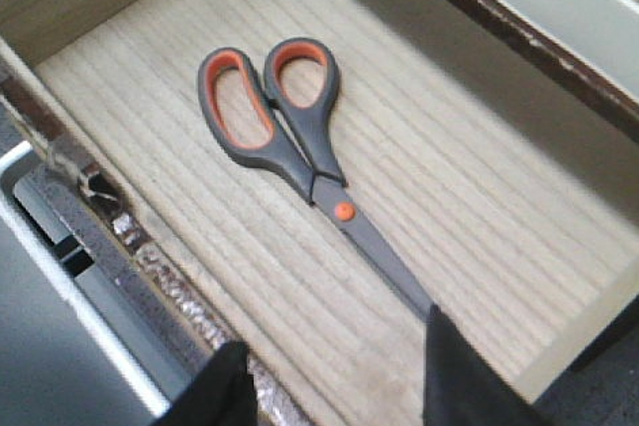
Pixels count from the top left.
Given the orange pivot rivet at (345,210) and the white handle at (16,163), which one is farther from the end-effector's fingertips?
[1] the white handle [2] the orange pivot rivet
1
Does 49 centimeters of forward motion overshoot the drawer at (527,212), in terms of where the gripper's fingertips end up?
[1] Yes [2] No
1
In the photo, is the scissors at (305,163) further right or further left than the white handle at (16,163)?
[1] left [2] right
2
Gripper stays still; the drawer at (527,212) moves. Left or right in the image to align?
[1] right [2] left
2
